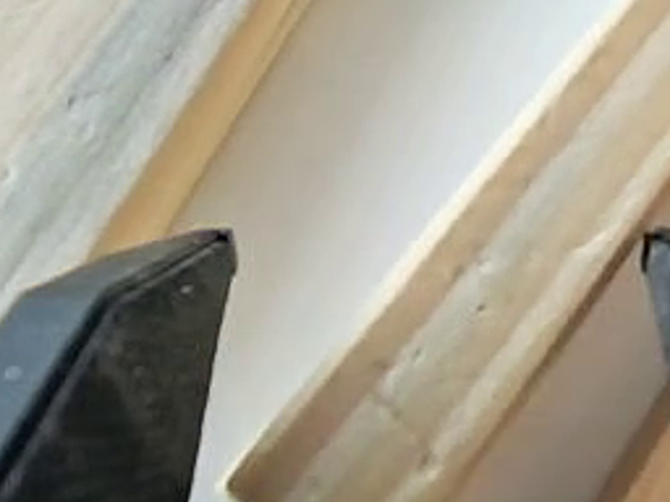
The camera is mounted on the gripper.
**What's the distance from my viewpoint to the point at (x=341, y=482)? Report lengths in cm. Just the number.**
9.5

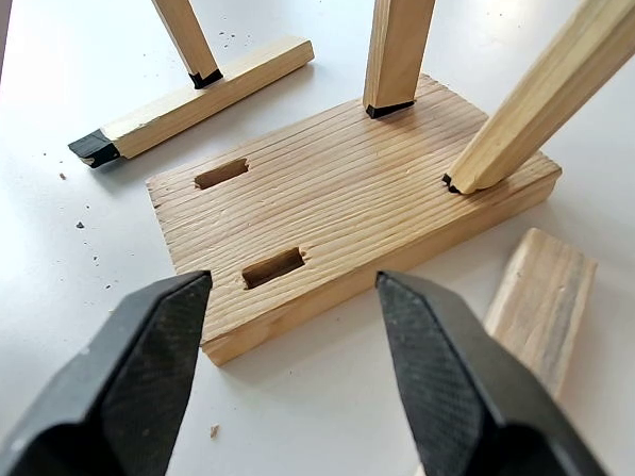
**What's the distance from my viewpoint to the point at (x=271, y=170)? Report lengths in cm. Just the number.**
22.0

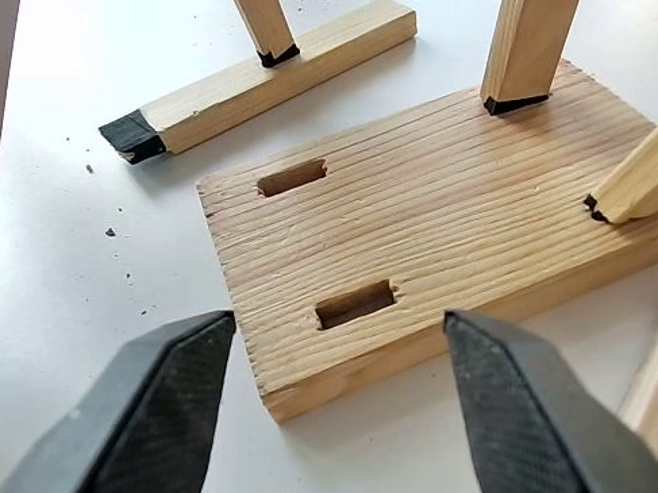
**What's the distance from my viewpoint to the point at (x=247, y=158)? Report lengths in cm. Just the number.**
27.8

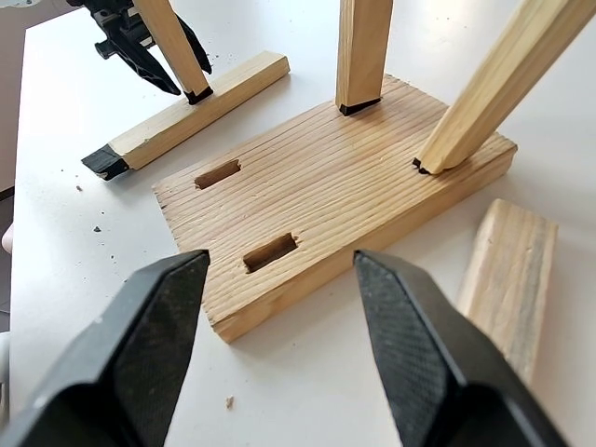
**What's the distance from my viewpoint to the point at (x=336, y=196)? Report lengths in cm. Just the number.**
19.1

